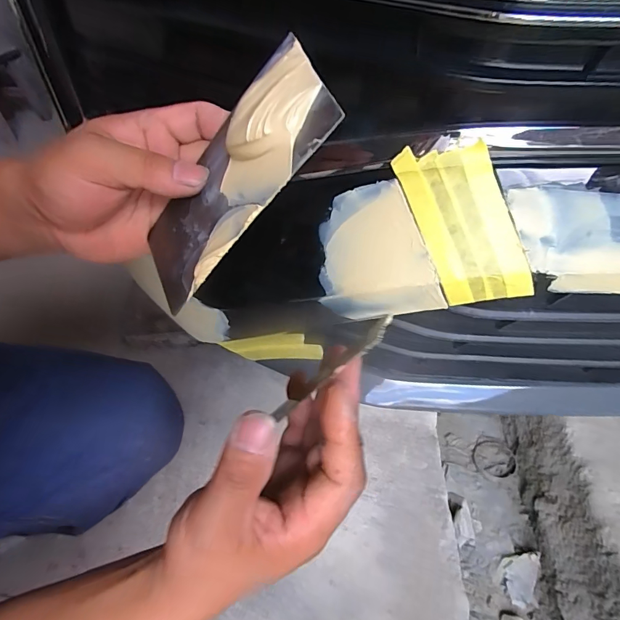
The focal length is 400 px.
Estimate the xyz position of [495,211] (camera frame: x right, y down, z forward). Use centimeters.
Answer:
(10.8, -5.8, 23.8)

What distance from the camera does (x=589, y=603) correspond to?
2.047 ft

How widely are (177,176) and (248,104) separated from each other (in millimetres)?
53

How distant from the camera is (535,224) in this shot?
0.23 m

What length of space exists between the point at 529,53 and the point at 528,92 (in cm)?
1.8

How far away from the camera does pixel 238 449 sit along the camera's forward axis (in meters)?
0.17

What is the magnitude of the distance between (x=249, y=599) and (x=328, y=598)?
106mm

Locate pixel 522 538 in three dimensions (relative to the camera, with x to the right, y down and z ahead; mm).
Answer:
(395, 425, 749)

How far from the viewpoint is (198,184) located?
0.706 feet

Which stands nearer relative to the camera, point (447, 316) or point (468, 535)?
point (447, 316)

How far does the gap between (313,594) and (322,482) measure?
0.46m

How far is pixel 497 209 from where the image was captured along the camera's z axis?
0.24 m

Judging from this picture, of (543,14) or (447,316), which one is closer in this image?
(543,14)

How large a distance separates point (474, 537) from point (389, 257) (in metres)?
0.70

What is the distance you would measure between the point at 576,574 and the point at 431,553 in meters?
0.28

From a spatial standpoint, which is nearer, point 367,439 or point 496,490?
point 367,439

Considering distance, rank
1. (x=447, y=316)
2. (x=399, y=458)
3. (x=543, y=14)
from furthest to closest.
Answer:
(x=399, y=458) → (x=447, y=316) → (x=543, y=14)

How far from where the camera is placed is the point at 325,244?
28.3cm

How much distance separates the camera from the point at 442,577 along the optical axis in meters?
0.56

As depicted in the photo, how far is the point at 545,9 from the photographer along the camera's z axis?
0.536 ft

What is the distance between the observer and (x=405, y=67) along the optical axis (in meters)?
0.21

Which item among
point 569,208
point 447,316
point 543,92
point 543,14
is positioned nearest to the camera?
point 543,14

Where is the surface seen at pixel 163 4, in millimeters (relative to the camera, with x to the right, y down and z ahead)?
(-95, -199, 259)
